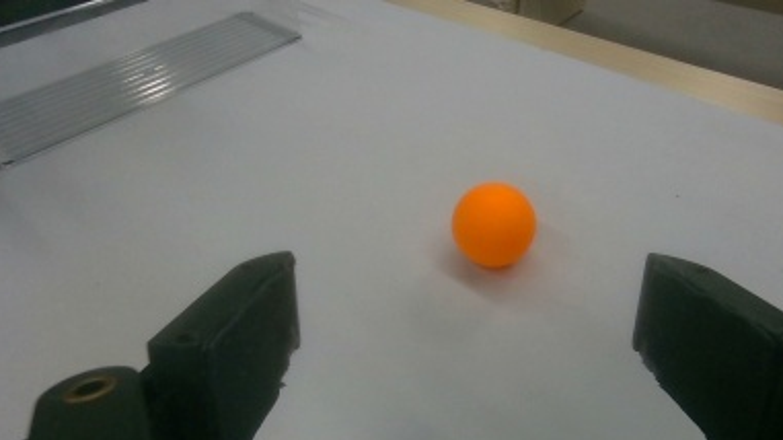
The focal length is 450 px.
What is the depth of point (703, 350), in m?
0.076
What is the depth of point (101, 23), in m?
0.442
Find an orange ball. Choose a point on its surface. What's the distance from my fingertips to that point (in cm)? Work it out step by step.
Where the fingertips would meet: pixel (462, 272), depth ≈ 11.2 cm
Orange ball: pixel (496, 216), depth ≈ 20.2 cm
Forward = object depth − fingertip depth = 20.2 − 11.2 = 9.0 cm
Right of the fingertips ≈ 2.3 cm
Down from the fingertips ≈ -2.0 cm
Total distance = √(forward² + right² + down²) = √(9.0² + 2.3² + (-2.0)²) = 9.5 cm
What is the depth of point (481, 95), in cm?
33.7
